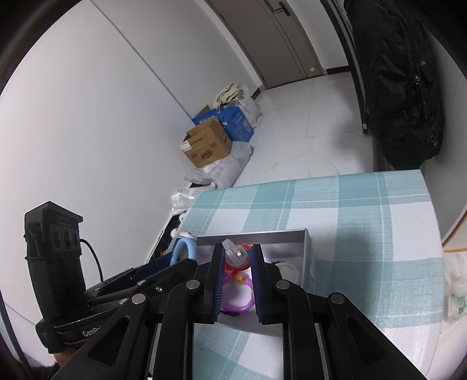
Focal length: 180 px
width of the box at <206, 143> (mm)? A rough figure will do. 289 mm
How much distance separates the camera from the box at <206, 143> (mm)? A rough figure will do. 1037 mm
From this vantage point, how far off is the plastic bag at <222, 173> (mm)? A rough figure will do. 1032 mm
